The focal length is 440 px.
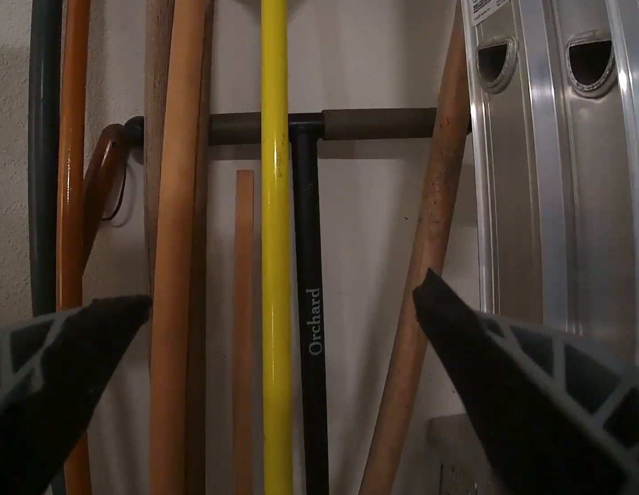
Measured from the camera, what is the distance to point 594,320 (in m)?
0.263

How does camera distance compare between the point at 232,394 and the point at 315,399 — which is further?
the point at 315,399

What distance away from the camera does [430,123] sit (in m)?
0.478

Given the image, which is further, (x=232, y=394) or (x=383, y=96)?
(x=383, y=96)

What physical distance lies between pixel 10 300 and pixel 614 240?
1.872 feet

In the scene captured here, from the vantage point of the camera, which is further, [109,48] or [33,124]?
[109,48]

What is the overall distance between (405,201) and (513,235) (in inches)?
10.11

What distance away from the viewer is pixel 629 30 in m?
0.213

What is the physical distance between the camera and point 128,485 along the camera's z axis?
537 millimetres

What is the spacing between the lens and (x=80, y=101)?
369 mm

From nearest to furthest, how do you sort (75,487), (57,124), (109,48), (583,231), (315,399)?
1. (583,231)
2. (75,487)
3. (57,124)
4. (109,48)
5. (315,399)

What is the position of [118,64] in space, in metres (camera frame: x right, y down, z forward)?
(-0.224, -0.202, 0.444)

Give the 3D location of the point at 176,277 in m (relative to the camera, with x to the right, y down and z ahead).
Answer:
(-0.123, 0.028, 0.375)

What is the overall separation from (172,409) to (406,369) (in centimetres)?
21.8

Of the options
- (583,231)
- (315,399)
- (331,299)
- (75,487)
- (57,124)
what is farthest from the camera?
(331,299)

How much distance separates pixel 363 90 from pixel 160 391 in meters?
0.397

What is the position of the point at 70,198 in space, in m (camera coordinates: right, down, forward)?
(-0.220, -0.040, 0.362)

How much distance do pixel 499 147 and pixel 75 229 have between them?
0.354 m

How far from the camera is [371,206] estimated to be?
54.9 cm

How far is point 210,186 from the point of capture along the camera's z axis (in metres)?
0.494

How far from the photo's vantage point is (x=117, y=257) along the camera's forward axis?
486mm

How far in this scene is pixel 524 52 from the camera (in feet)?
0.903

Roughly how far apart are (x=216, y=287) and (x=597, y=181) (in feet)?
1.271
